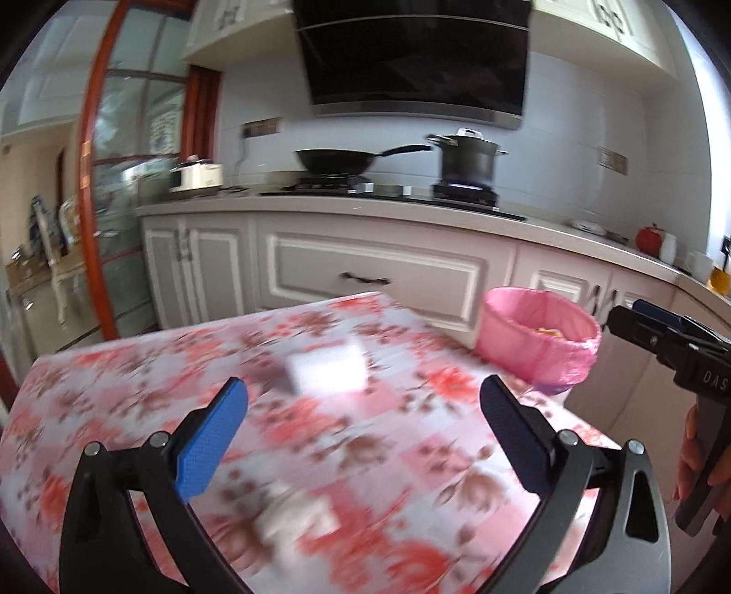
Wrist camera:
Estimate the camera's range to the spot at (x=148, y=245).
1028 mm.

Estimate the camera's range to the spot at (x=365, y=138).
1120 mm.

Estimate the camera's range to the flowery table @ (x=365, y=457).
248 mm.

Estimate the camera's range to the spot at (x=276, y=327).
469 mm.

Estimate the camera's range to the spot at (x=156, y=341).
387 mm.

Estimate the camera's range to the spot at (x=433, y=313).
736 mm.

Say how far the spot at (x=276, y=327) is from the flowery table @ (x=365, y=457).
290 mm.

